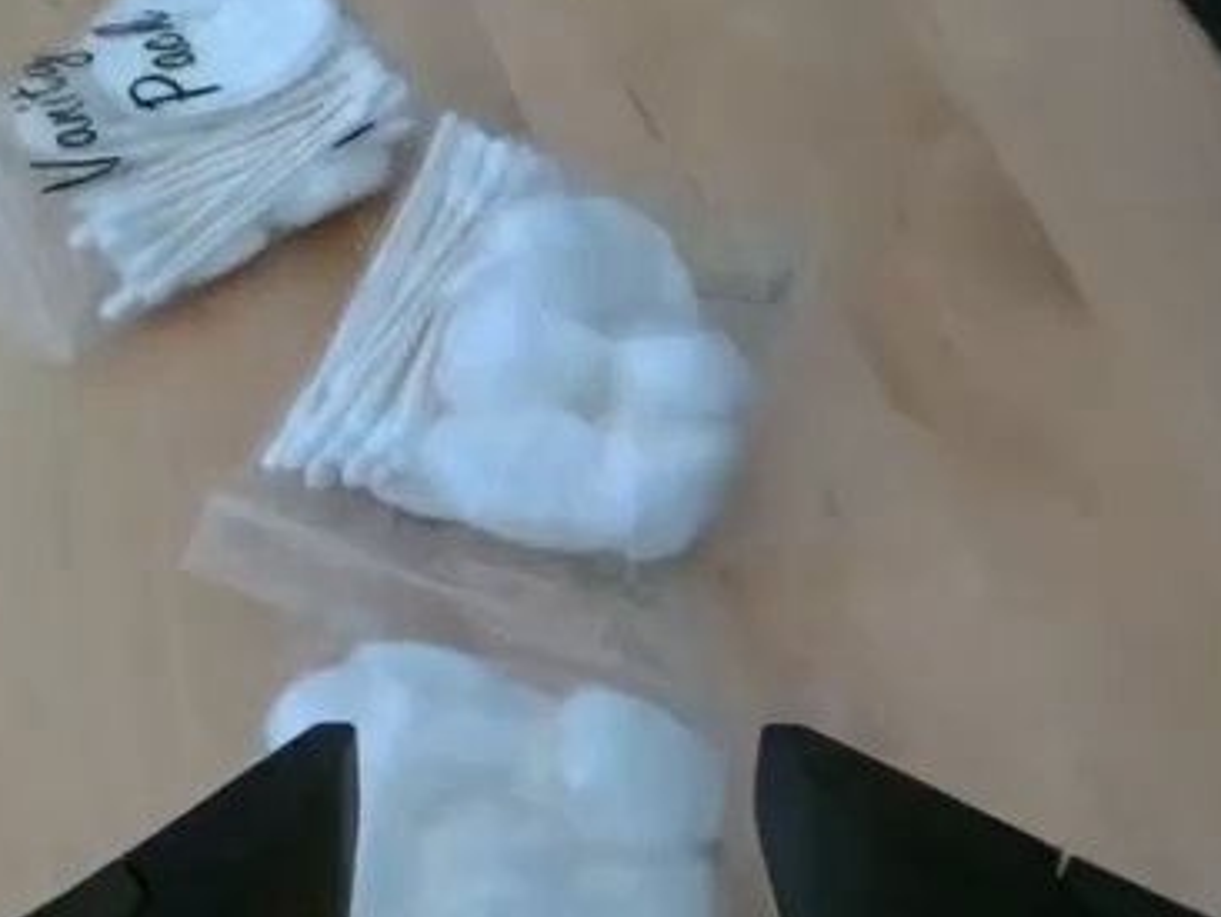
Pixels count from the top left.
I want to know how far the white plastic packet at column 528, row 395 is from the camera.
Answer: 0.192m.
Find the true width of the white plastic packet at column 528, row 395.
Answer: 0.082m.
